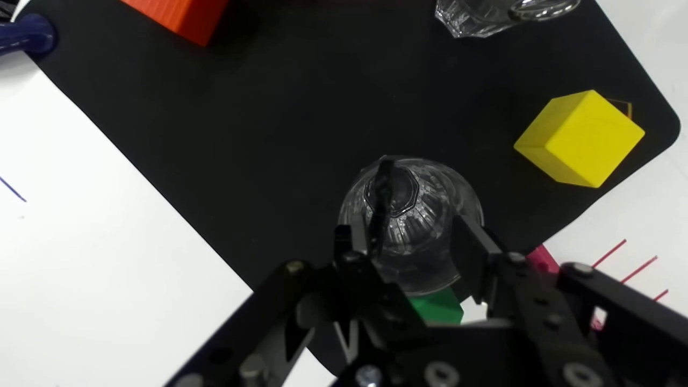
Q: For a two-finger grasp, how wide is the yellow cube?
A: Close to 0.067m.
Q: How far away does the yellow cube sit from the point where this was shot?
A: 0.252m.
